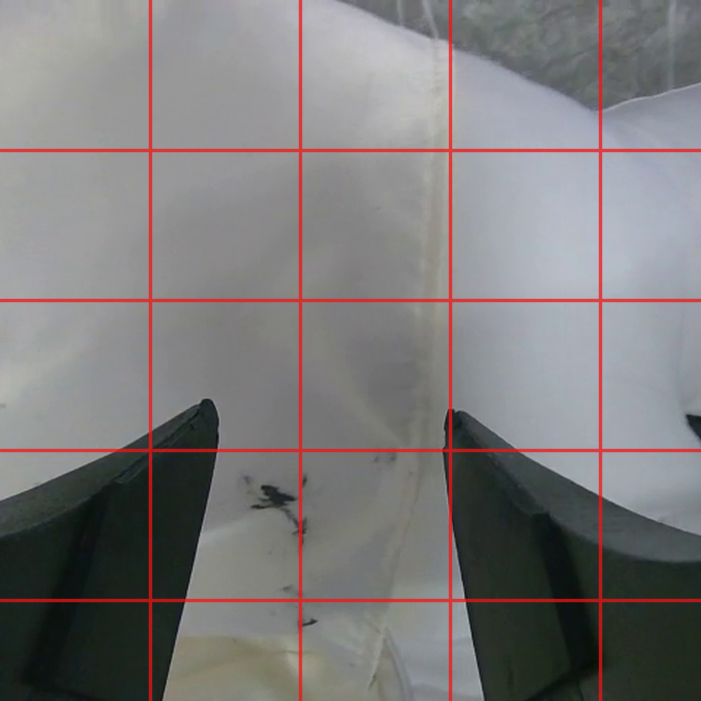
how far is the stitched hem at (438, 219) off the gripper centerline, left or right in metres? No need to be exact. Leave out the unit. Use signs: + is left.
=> -0.03
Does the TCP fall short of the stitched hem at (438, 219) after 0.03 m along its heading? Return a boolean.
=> True
